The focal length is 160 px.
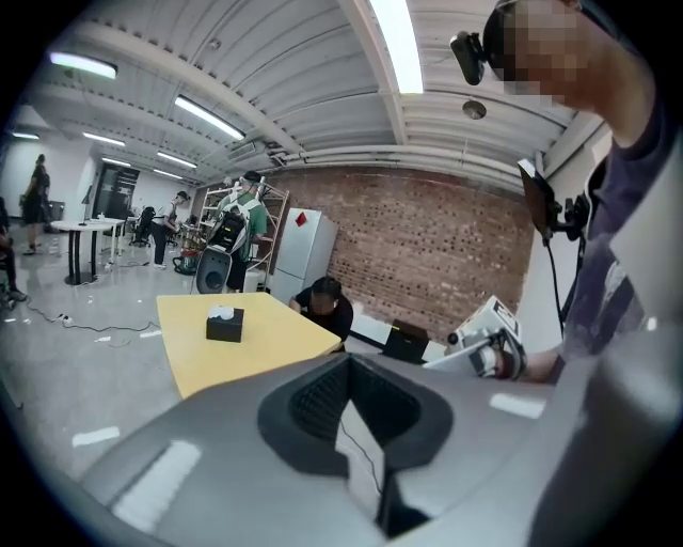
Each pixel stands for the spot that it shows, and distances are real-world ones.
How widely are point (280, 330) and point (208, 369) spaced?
32.8cm

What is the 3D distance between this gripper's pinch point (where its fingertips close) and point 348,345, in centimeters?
209.8

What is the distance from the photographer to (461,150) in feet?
5.034

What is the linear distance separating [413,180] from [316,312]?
212.4 cm

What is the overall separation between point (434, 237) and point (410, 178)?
2.969 ft

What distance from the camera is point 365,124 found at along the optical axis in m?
1.727

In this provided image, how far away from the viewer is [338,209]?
2.424 meters

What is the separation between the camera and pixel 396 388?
0.071 m

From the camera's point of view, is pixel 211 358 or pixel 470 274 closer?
pixel 211 358

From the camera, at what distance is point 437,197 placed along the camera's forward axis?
5.997ft

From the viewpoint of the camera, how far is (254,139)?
239.1 cm

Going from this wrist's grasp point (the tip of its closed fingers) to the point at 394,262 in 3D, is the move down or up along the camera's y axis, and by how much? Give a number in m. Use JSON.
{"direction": "up", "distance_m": 0.192}

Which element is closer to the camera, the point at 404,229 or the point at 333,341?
the point at 333,341

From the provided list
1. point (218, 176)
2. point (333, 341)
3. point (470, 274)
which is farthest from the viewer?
point (218, 176)

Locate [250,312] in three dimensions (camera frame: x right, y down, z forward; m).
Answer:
(-0.442, 0.186, 0.677)

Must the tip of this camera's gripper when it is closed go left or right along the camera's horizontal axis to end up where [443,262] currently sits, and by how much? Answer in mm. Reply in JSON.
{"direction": "right", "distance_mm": 1206}

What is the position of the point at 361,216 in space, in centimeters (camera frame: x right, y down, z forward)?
(23.6, -82.6, 226.8)

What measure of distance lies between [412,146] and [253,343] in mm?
2316

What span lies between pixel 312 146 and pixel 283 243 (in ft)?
6.637

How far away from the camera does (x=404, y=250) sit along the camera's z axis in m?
2.007

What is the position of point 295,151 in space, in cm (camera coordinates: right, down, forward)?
(-92.5, -225.3, 249.1)

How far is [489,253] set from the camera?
1.563 metres

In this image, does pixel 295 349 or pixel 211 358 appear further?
pixel 295 349

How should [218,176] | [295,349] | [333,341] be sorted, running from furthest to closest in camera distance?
[218,176]
[333,341]
[295,349]

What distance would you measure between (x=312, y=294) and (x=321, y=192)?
2.136 metres

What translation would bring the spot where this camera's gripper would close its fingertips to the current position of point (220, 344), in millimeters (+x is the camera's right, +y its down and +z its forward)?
(-403, 175, 300)

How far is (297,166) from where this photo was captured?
2.710 meters
